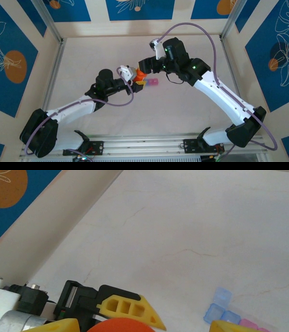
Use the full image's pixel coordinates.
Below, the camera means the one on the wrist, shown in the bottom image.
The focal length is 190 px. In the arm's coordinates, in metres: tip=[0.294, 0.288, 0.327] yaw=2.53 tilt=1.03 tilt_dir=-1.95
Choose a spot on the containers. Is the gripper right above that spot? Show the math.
Containers: pixel (231, 316)
Spot straight below the gripper: (147, 329)
Offset right in the picture ≈ 0.062 m
Offset up in the picture ≈ 0.065 m
Picture right, in the arm's axes = (cos(yaw), sin(yaw)) = (cos(2.53), sin(2.53)) = (-0.819, 0.574)
Picture up, in the arm's axes = (-sin(yaw), cos(yaw)) = (-0.574, -0.819)
Move = offset right * picture right + offset up * picture up = 0.062 * (-0.819, 0.574) + 0.065 * (-0.574, -0.819) = (-0.088, -0.018) m
New position = tip + move = (0.294, 0.288) + (-0.088, -0.018) = (0.206, 0.270) m
Length of the move = sqrt((-0.088)^2 + (-0.018)^2) = 0.090 m
Lined up (within 0.02 m)? 0.090 >= 0.02, so no
